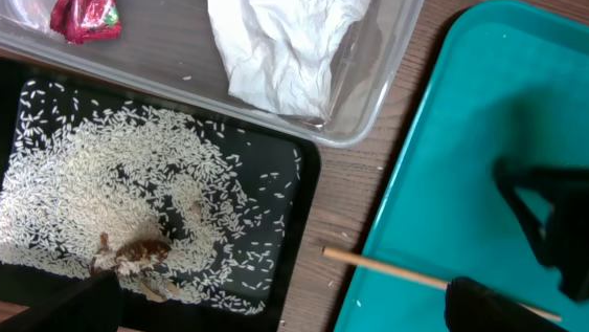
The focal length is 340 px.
[request] distance from camera to point (x=212, y=156)? A rough figure will do.
[reply] ~12 inches.
[request] Determine whether point (x=314, y=273) or point (x=296, y=45) is closer to the camera.
[reply] Point (x=296, y=45).
[request] How far is it from point (x=314, y=273) over to point (x=309, y=300)? A rough figure will do.
[reply] ~1 inch.
[request] I wonder if point (x=498, y=316) is further away from the camera than point (x=309, y=300).
[reply] No.
[request] Point (x=385, y=273) is how far from the camera? A rough figure will do.
[reply] ~12 inches.
[request] Taking depth into account, what's the distance between point (x=39, y=70) and point (x=212, y=156)? A rough figure will do.
[reply] ~6 inches.
